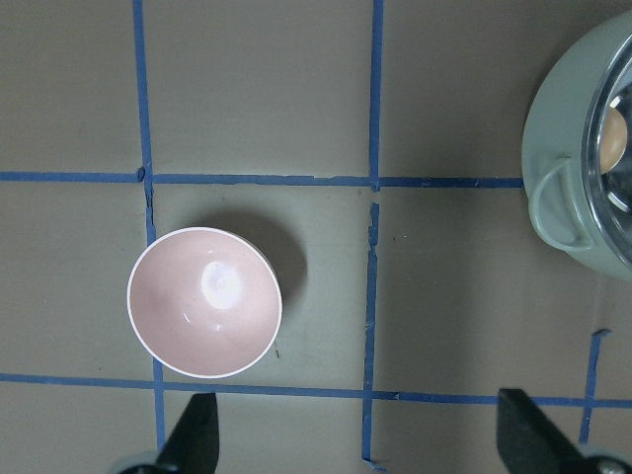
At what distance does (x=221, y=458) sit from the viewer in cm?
53.8

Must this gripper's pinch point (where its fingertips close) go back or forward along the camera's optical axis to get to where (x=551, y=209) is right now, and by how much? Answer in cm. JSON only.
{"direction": "forward", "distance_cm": 20.2}

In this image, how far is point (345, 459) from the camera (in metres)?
0.527

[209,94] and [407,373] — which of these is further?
[407,373]

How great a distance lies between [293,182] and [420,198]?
0.432 feet

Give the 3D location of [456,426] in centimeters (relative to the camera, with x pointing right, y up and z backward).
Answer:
(15.4, -20.9, -51.1)

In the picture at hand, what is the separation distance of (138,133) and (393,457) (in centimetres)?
45.4

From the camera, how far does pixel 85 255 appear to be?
1.660 feet

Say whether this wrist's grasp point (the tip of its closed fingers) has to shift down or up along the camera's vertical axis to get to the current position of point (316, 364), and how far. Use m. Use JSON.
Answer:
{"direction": "down", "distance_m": 0.083}

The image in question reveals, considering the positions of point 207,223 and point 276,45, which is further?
point 207,223

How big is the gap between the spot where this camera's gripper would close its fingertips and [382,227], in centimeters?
33.1

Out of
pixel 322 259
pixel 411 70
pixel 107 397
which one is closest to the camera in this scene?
pixel 411 70

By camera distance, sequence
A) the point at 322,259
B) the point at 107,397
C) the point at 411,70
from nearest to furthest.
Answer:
the point at 411,70 < the point at 322,259 < the point at 107,397

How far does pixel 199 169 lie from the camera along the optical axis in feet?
1.580

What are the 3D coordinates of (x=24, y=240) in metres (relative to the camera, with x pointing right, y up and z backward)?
(-0.327, -0.002, -0.507)

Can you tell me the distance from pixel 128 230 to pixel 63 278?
97mm

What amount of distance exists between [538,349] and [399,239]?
0.627 ft

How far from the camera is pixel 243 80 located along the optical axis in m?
0.463

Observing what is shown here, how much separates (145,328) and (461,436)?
1.187 ft

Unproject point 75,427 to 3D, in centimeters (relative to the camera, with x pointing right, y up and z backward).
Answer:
(-28.9, -22.4, -54.3)

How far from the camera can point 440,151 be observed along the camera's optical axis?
0.462 m

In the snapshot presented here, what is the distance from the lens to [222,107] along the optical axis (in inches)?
18.45

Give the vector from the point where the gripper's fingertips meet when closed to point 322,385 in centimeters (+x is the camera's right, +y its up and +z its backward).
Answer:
(-0.8, -10.7, -35.3)

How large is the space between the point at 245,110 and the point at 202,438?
0.390m

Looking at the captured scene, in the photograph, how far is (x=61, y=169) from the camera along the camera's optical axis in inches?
19.32

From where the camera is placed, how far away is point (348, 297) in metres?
0.494

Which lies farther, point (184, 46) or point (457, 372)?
point (457, 372)
